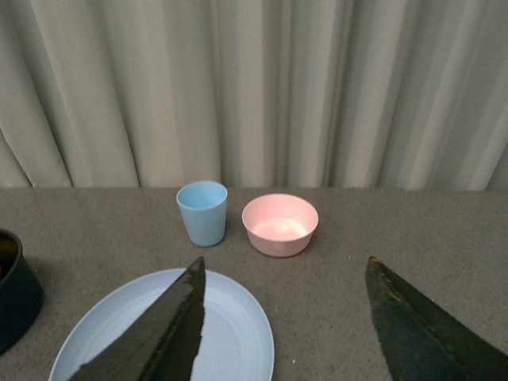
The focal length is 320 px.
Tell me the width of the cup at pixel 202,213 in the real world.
about 66mm

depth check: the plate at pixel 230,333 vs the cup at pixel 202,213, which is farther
the cup

